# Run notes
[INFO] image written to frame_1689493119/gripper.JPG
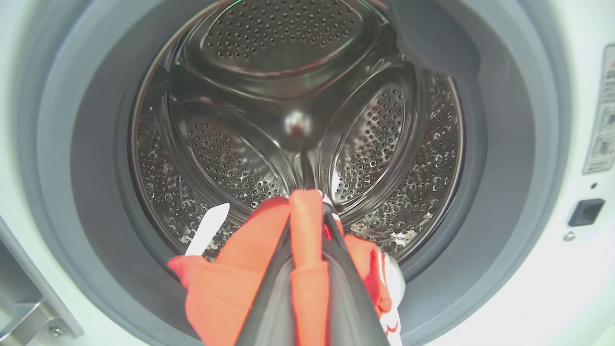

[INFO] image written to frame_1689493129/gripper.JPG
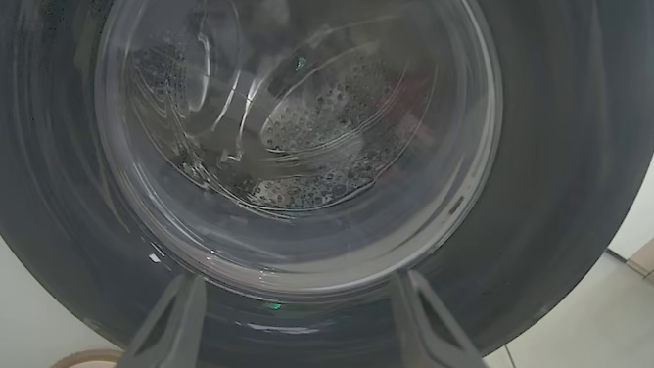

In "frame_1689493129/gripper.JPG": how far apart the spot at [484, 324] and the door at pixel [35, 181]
363 mm.
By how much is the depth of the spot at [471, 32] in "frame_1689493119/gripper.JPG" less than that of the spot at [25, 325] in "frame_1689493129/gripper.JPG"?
320 mm.
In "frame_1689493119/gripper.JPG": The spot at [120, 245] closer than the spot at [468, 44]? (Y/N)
N.
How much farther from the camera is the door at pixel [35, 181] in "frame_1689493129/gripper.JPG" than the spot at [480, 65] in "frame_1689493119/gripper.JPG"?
213 mm.
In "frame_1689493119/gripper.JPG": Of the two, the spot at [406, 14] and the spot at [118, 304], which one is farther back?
The spot at [118, 304].
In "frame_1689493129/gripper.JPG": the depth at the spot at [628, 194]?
328 mm.
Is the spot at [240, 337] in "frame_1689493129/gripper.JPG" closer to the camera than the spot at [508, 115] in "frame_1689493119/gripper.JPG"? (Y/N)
N.
